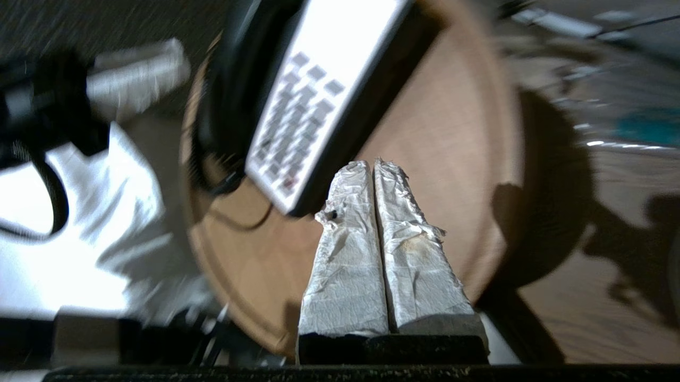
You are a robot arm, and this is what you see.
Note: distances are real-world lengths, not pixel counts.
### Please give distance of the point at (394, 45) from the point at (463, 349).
roughly 21.4 cm

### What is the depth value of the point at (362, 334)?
roughly 6.9 cm

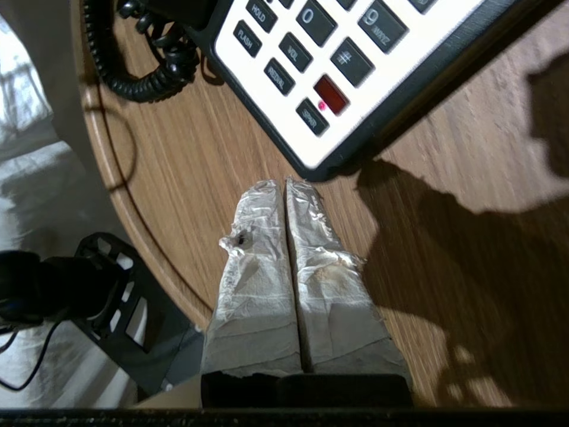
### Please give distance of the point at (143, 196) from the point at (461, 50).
roughly 24.2 cm

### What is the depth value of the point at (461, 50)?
roughly 11.8 cm

